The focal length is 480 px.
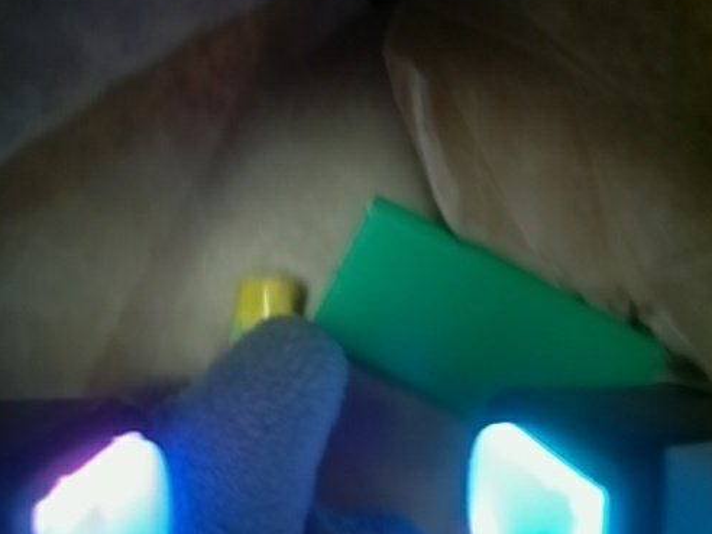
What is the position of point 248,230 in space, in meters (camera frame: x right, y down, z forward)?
(-0.023, -0.008, 0.101)

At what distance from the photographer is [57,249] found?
8.0cm

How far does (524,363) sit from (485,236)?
0.024 m

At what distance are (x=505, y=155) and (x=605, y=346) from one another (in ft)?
0.142

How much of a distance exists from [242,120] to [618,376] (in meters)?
0.088

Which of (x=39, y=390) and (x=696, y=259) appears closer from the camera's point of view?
(x=39, y=390)

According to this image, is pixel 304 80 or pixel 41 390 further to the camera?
pixel 304 80

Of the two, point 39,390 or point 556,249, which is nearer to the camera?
point 39,390

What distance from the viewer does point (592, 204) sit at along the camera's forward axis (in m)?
0.109

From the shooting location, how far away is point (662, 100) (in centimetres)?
11.3

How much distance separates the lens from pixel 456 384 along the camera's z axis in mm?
88

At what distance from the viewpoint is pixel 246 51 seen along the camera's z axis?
0.318 feet

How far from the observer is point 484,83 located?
10.7cm

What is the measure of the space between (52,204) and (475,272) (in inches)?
3.02

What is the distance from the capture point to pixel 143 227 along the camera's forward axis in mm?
91

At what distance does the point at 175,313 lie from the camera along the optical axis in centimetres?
9.6

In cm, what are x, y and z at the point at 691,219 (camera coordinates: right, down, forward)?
(7.7, -1.1, 11.2)

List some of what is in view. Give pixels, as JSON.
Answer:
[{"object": "gray animal", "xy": [271, 443]}]
